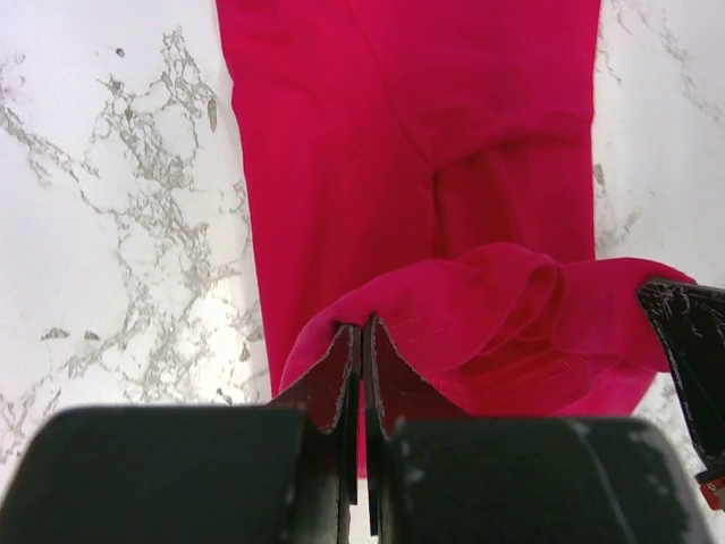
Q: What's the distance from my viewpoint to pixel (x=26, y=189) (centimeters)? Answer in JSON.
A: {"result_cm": 26.0}
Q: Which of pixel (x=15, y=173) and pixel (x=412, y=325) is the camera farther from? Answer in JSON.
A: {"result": "pixel (x=15, y=173)"}
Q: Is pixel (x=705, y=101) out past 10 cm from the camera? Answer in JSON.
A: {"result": true}
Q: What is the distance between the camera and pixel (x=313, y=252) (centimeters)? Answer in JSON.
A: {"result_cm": 27.3}
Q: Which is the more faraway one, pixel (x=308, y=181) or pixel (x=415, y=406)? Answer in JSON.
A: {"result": "pixel (x=308, y=181)"}
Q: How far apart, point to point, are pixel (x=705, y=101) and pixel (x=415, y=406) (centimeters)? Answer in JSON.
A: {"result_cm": 34.3}
